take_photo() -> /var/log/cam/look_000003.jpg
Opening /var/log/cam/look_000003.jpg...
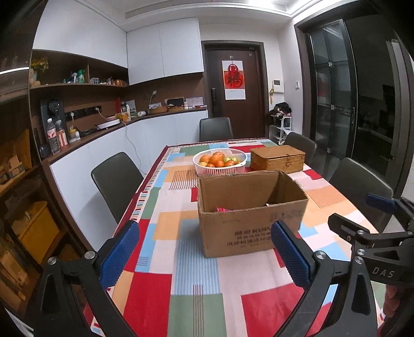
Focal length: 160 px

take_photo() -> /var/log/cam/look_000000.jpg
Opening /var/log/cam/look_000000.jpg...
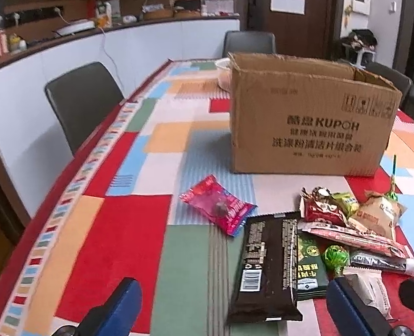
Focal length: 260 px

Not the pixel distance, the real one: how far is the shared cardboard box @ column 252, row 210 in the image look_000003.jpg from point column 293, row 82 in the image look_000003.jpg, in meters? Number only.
2.29
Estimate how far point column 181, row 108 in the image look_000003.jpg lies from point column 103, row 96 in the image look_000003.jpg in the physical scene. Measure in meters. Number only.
1.10
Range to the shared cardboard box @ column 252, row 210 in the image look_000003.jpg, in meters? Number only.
0.28
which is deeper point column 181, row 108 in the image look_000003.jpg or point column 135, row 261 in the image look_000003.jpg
point column 181, row 108 in the image look_000003.jpg
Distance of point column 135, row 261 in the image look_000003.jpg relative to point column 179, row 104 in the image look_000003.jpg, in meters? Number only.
2.14
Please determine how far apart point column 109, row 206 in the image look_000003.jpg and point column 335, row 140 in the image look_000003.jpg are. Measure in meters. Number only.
2.10
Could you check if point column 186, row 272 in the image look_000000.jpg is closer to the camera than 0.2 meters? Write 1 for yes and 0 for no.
0
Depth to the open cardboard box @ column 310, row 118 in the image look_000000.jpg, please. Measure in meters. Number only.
0.31
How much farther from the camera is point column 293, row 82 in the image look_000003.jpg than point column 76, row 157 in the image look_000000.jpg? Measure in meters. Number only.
1.25
